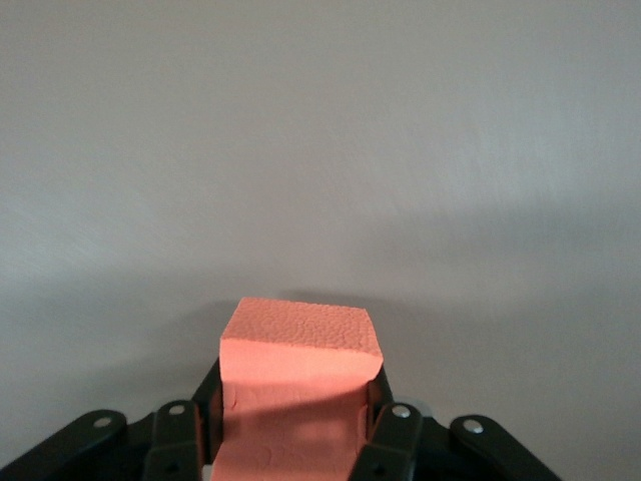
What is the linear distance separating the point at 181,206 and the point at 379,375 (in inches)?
5.46

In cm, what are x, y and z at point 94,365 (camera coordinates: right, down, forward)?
(-12.6, 6.6, 21.2)

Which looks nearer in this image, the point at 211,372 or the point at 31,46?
the point at 211,372

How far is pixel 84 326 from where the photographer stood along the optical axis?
0.211 m

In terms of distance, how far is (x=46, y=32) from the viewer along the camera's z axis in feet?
0.677

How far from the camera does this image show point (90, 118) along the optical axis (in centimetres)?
20.9

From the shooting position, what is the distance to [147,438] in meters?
0.109

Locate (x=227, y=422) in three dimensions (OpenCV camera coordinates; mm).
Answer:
(-34, 64, 139)

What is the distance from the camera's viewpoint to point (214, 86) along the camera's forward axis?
21.1cm

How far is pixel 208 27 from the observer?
0.210 metres

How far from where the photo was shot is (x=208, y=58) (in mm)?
210

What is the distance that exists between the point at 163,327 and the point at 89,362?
0.045 m

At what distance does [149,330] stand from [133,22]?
168 millimetres

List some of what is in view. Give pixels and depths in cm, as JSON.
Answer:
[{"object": "orange block", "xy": [297, 374], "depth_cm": 13.7}]

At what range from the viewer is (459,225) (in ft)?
0.718

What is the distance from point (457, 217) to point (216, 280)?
139mm

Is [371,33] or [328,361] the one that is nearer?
[328,361]
